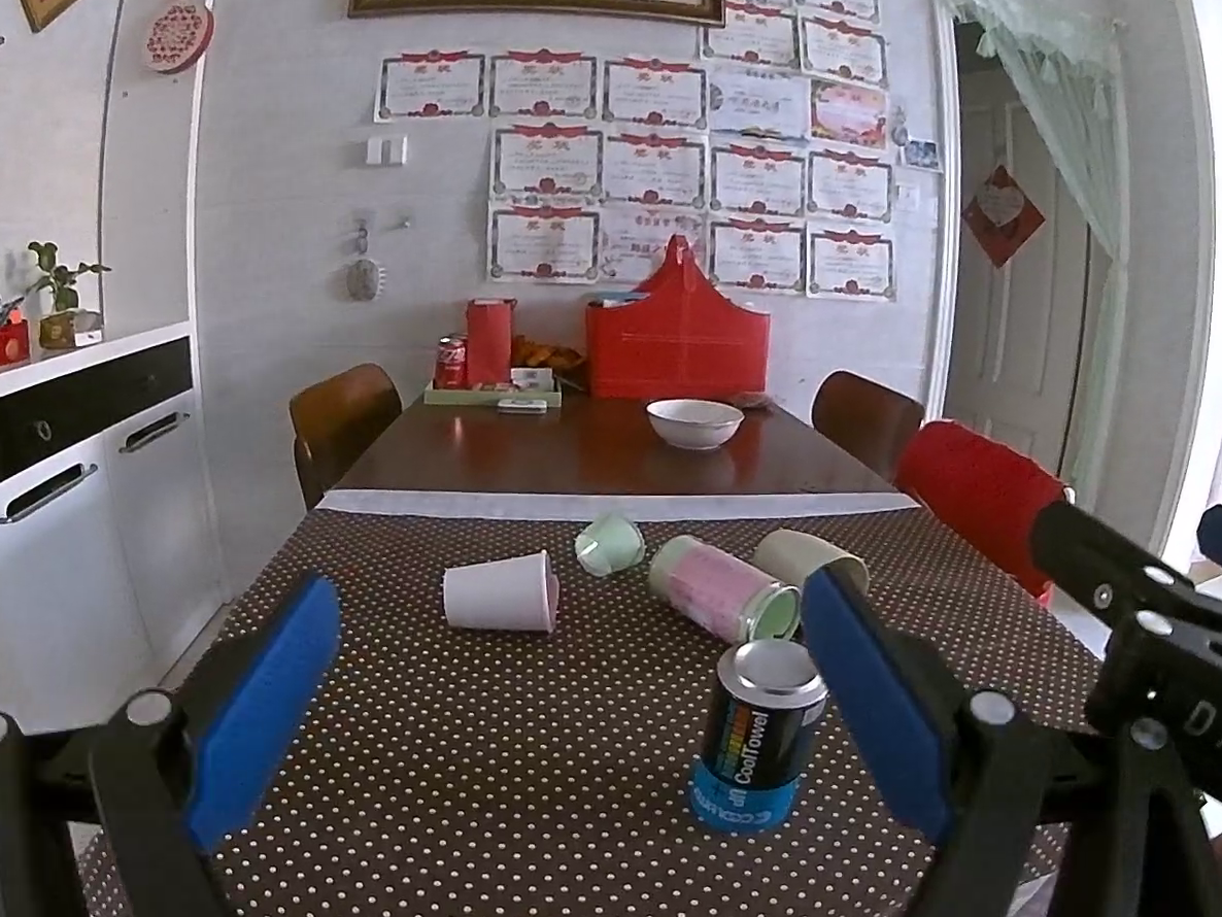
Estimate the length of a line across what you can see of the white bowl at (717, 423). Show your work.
Physical span ≈ 15.3 cm
Opposite edges: (651, 424), (740, 424)
Span in the image = 740 - 651 = 89 px
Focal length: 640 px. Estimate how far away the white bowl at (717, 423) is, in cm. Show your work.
Distance from the camera = focal length * physical span / span in the image = 640 * 15.3 / 89 = 110.0 cm
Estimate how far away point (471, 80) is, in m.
1.447
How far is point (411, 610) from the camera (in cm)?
55.9
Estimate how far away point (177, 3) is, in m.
1.267
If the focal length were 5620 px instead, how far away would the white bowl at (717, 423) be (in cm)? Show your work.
Distance from the camera = focal length * physical span / span in the image = 5620 * 15.3 / 89 = 966.1 cm
